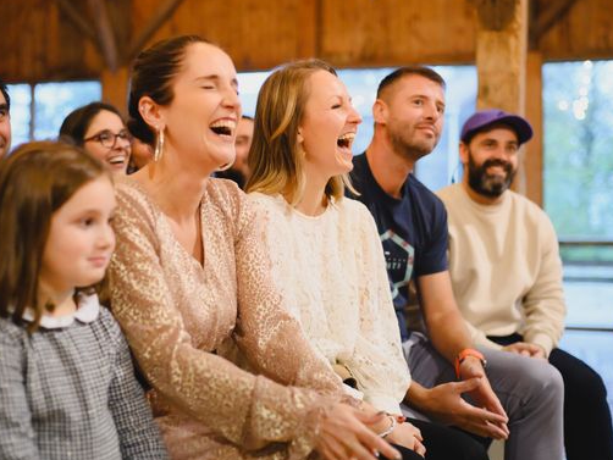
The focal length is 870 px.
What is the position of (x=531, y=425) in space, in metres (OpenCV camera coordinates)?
(0.71, 0.61, 2.75)

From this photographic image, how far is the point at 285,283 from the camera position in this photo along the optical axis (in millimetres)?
2217

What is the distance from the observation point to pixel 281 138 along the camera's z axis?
7.81 feet

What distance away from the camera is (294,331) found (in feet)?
6.48

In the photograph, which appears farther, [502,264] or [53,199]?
[502,264]

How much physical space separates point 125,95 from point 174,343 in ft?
23.7

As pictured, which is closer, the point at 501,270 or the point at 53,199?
the point at 53,199

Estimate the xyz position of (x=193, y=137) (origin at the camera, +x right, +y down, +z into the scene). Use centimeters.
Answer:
(-25, -20, 191)

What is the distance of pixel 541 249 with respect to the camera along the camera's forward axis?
3.34 m

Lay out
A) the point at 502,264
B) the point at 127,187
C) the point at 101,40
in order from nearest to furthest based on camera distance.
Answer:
the point at 127,187 → the point at 502,264 → the point at 101,40

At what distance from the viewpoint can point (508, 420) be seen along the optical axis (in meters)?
2.65

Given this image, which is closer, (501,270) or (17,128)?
(501,270)

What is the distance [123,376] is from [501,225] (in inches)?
80.3

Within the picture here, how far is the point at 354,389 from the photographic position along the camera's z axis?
2.14 meters

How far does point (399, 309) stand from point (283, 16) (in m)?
5.86

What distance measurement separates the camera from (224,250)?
6.46 ft

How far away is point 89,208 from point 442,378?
170 centimetres

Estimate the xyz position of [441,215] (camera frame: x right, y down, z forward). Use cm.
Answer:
(47, -5, 304)

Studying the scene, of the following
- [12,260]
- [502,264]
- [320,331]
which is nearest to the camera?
[12,260]

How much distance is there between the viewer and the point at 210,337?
1893mm

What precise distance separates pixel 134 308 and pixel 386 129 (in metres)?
1.50

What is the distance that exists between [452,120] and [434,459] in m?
6.92

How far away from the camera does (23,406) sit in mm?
1402
